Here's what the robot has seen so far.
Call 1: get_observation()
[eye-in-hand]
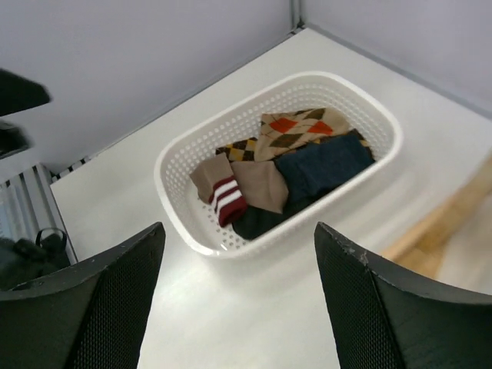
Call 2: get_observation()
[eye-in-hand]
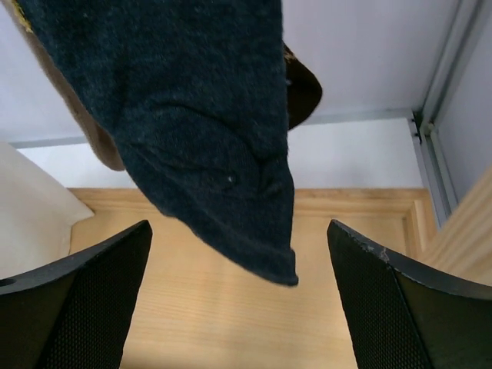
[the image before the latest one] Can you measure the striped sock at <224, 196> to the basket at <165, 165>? 4.2 inches.
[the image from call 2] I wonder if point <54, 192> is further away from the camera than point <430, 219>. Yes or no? Yes.
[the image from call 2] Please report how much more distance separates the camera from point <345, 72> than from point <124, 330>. 12.4 inches.
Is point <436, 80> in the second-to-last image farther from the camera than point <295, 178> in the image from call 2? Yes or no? Yes.
